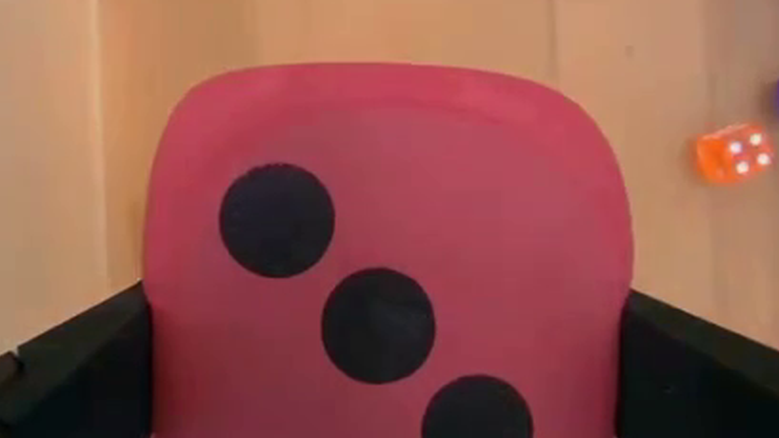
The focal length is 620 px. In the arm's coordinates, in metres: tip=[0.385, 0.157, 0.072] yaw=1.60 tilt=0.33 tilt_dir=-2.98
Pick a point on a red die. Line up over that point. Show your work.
Red die: at (387, 290)
Going straight down, the gripper lands at: (381, 303)
Error right in the image: about 0.000 m
Error up in the image: about 0.006 m
Image right, in the arm's axes = (cos(yaw), sin(yaw)) = (cos(1.60), sin(1.60)) = (-0.029, 1.000)
Image up, in the arm's axes = (-sin(yaw), cos(yaw)) = (-1.000, -0.029)
Move = error right * image right + error up * image up = 0.000 * (-0.029, 1.000) + 0.006 * (-1.000, -0.029) = (-0.006, 0.000) m
Target = tip + move = (0.385, 0.157) + (-0.006, 0.000) = (0.379, 0.157) m
Distance to move = sqrt((-0.006)^2 + 0.000^2) = 0.006 m
Lined up before the move (within 0.02 m)? 0.006 < 0.02, so yes
